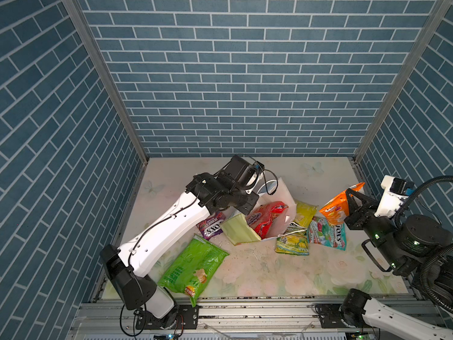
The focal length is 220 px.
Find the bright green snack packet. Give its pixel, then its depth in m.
(189, 273), 0.804 m
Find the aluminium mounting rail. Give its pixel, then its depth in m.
(226, 329), 0.737 m
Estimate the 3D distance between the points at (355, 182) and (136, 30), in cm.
116.3
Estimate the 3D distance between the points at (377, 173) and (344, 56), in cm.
58.7
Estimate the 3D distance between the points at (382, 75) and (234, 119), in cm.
65.2
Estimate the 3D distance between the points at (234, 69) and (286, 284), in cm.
85.5
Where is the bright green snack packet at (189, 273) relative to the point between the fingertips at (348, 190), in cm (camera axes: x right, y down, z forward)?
-46.4, 31.3, 23.2
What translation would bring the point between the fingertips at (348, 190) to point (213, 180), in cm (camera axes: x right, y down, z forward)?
-33.6, -2.6, -7.9
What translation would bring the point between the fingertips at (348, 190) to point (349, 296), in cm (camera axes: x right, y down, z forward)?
5.7, 33.4, 11.6
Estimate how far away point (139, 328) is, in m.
0.727
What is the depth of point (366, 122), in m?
1.104
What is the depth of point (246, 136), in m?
1.161
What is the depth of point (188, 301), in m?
0.755
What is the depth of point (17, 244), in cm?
55.5
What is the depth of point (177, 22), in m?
0.775
